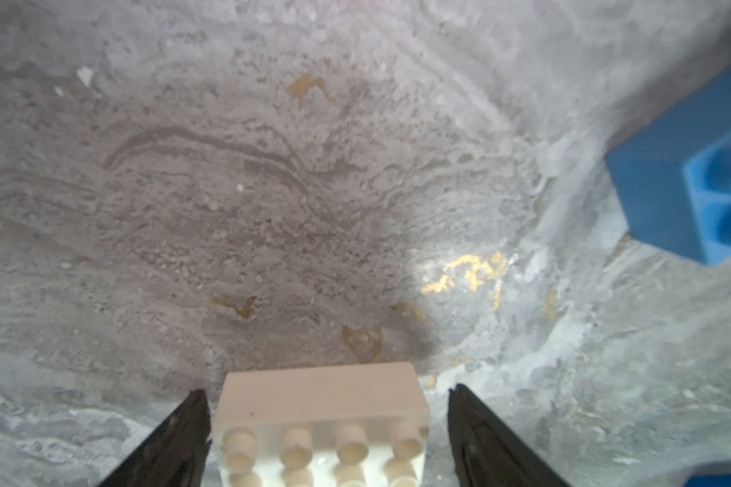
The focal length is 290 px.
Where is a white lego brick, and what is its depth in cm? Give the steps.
Position in the image: (321, 417)
Edge pixels: (213, 424), (428, 424)
Span in the image = 428 - 213 = 215 px
Physical span ~ 6.0 cm
Distance = focal length * physical span / span in the image = 290 * 6.0 / 215 = 8.1 cm
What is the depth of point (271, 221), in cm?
8.4
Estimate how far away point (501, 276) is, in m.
0.095
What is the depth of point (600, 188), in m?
0.088
